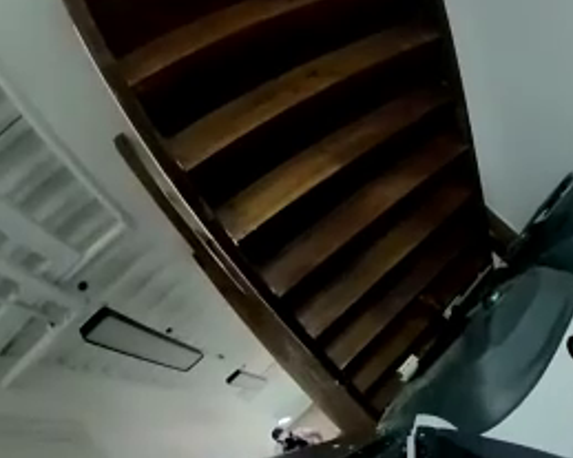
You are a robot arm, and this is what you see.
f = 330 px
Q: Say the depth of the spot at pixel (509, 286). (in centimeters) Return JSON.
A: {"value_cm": 50.4}
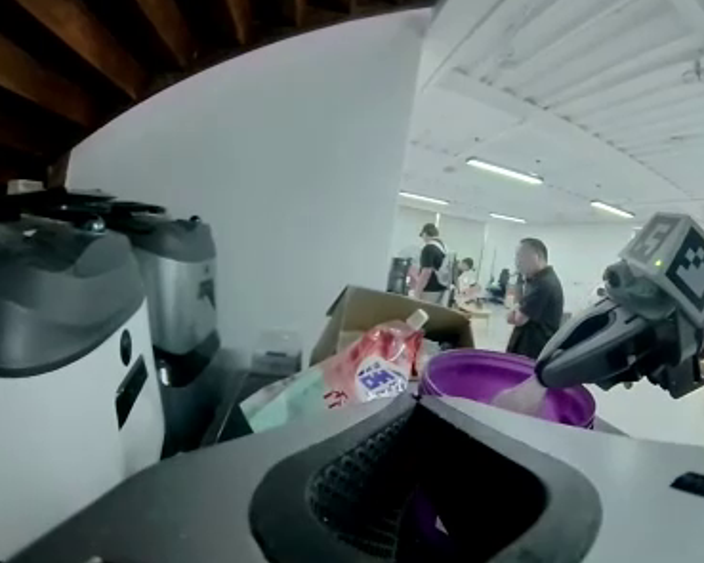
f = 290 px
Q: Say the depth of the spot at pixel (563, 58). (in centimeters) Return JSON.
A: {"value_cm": 128.9}
